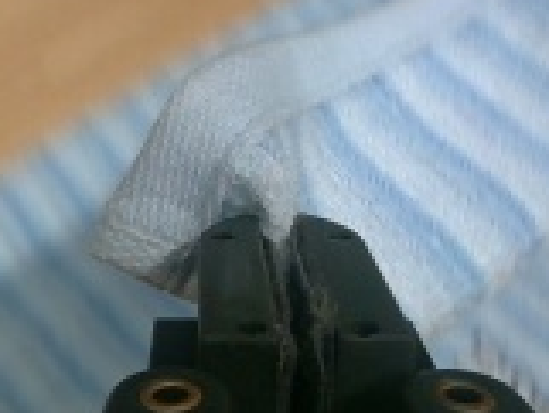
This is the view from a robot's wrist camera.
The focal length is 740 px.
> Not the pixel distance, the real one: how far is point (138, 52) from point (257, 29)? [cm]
~5.9 cm.
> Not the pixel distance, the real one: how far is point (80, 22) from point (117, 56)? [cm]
~2.6 cm.
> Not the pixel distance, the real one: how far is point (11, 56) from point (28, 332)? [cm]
~12.8 cm.
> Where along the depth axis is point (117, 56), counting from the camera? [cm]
~32.0 cm.
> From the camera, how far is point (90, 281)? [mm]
~255 mm.
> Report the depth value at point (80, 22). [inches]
~12.9 in.
